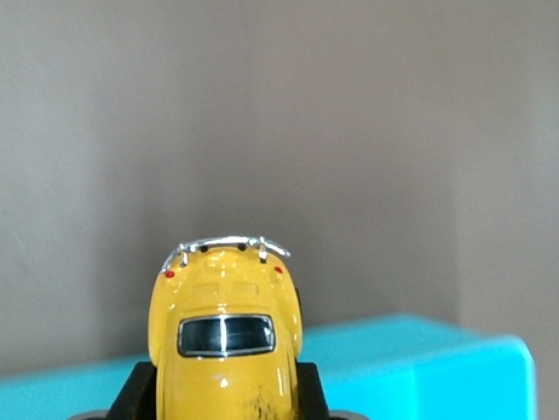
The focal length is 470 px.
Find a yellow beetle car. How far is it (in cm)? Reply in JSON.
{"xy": [224, 314], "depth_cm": 12.3}
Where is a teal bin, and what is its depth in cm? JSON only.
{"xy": [480, 391], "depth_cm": 29.3}
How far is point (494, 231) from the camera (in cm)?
37.0
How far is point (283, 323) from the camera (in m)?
0.131
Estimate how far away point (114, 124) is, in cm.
28.9
